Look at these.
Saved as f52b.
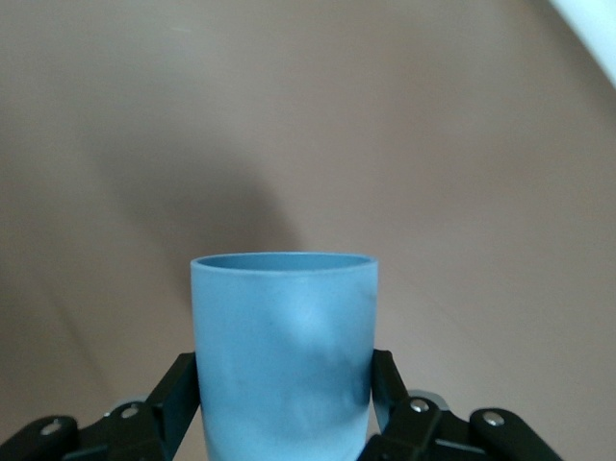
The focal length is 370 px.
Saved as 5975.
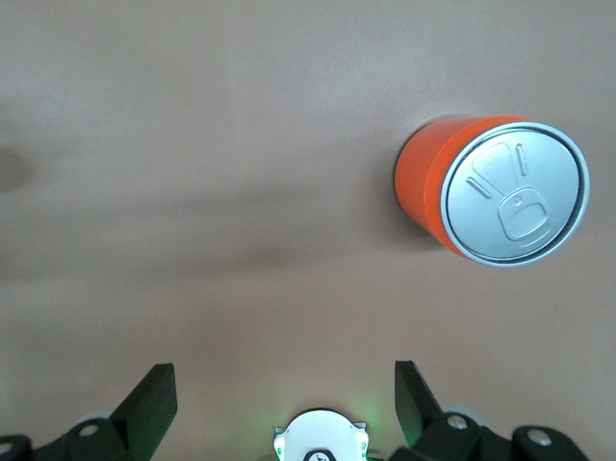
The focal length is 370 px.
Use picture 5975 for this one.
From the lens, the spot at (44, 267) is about 26.1 inches away.
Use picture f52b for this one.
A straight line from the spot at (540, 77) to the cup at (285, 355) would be 13.3 inches long.
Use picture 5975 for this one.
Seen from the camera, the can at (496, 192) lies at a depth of 16.2 inches.
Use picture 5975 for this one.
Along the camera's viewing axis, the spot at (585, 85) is 22.4 inches out.
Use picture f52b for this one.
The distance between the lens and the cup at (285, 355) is 4.9 inches.
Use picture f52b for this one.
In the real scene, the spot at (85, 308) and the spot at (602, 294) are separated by 16.7 inches, point to point.
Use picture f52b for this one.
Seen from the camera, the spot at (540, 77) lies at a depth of 12.7 inches.
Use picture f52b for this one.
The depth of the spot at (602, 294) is 12.2 inches.
